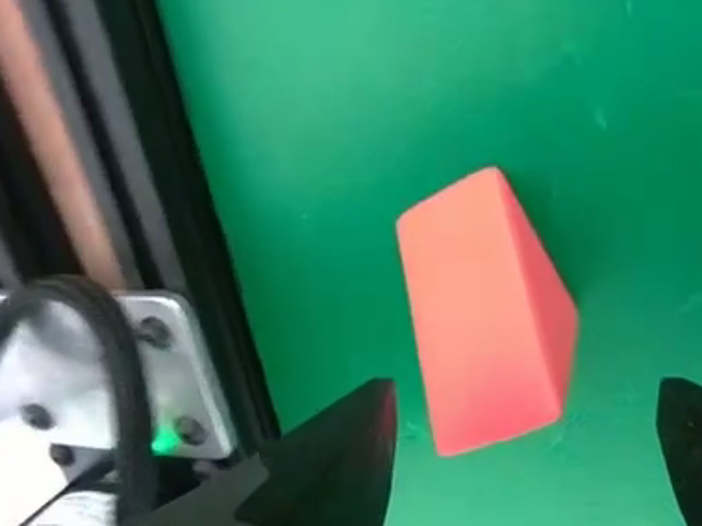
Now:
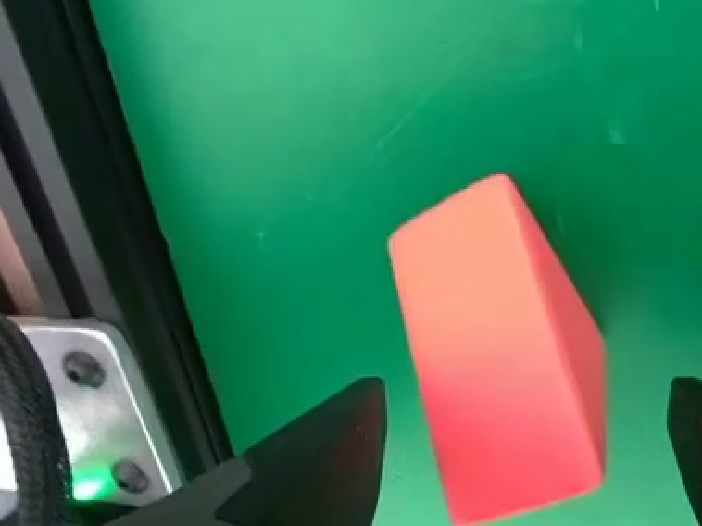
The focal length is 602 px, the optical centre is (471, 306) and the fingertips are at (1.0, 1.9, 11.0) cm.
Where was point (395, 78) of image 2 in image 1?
[412, 84]
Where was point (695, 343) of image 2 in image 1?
[668, 306]
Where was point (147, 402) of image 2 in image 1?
[206, 363]
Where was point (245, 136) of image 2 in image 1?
[287, 135]
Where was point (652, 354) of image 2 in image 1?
[628, 318]
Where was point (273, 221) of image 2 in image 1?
[306, 208]
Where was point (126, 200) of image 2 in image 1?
[192, 191]
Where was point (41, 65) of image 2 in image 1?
[131, 83]
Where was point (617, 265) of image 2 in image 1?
[598, 238]
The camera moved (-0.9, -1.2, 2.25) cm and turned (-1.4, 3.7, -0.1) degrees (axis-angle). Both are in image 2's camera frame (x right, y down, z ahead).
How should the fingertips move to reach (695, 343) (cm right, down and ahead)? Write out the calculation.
Match in image 1: (668, 306)
Lens distortion: small
With the camera's turn undone = (668, 306) rotated by (1.4, -3.7, 0.1) degrees = (626, 292)
Parallax in x = 626 - 695 = -69 px
Pixels from centre = 626 - 471 = 155 px
Depth = (focal length · move right - pixels from centre · move ahead) / parallax = (602 · (-0.9) - 155 · 2.25) / (-69) = (-541.8 - 348.75) / (-69) = -890.55 / (-69) = 12.9 cm
Right of the camera = (x - centre x) · depth / focal length = (695 - 471) · 12.9 / 602 = 4.8 cm
Down from the camera = (y - centre y) · depth / focal length = (343 - 306) · 12.9 / 602 = 0.8 cm
Offset = (right, down, depth) - fingertips = (4.8, 0.8, 12.9) - (1.0, 1.9, 11.0) = (3.8, -1.1, 1.9) cm
Is that point where the fingertips would close? no
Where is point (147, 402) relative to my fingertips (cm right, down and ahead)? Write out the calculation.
Match in image 1: (206, 363)
Lens distortion: small
With the camera's turn undone = (206, 363) rotated by (1.4, -3.7, 0.1) degrees = (159, 349)
Parallax in y = 349 - 402 = -53 px
Pixels from centre = 349 - 306 = 43 px
Depth = (focal length · move down - pixels from centre · move ahead) / parallax = (602 · (-1.2) - 43 · 2.25) / (-53) = (-722.4 - 96.75) / (-53) = -819.15 / (-53) = 15.5 cm
Right of the camera = (x - centre x) · depth / focal length = (147 - 471) · 15.5 / 602 = -8.3 cm
Down from the camera = (y - centre y) · depth / focal length = (402 - 306) · 15.5 / 602 = 2.5 cm
Offset = (right, down, depth) - fingertips = (-8.3, 2.5, 15.5) - (1.0, 1.9, 11.0) = (-9.3, 0.6, 4.5) cm
Is that point where the fingertips would close? no
